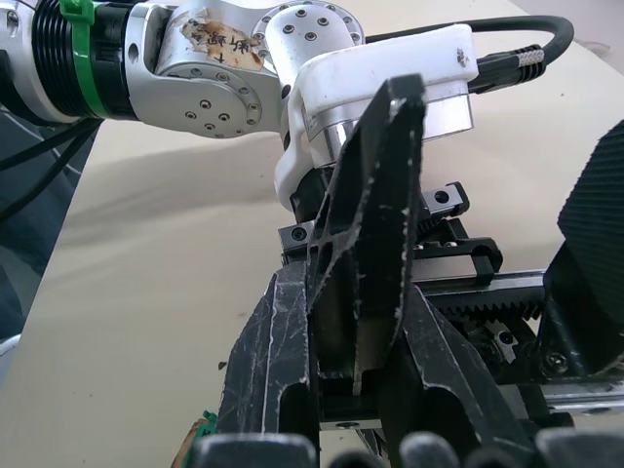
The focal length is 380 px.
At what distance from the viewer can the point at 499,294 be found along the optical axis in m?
0.113

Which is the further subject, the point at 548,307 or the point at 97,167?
the point at 97,167

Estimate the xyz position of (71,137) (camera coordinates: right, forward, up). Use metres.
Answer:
(-0.145, 0.224, 0.057)

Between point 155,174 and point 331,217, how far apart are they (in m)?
0.238

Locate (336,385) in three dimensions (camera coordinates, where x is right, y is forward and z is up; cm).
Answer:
(0.5, 7.9, -3.2)

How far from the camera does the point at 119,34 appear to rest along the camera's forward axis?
0.171 meters

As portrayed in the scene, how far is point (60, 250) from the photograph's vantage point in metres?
0.233

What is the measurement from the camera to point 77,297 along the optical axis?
0.676 feet

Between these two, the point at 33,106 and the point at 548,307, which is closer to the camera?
the point at 548,307

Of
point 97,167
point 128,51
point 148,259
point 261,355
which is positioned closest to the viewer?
point 261,355

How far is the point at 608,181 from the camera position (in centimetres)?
7.0

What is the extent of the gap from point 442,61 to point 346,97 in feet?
0.087

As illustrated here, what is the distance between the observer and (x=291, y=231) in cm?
15.0

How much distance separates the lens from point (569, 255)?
0.289 feet

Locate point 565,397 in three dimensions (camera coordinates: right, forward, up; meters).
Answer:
(0.062, 0.093, -0.041)

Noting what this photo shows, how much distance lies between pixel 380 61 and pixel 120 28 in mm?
141

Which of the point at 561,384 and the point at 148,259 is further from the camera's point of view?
the point at 148,259

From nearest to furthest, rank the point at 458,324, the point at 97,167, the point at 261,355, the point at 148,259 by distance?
the point at 261,355 < the point at 458,324 < the point at 148,259 < the point at 97,167

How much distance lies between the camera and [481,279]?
0.382 feet

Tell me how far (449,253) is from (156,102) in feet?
0.508

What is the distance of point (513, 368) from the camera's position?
3.95 inches

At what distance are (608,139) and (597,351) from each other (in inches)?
1.85

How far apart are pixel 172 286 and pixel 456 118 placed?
165 mm
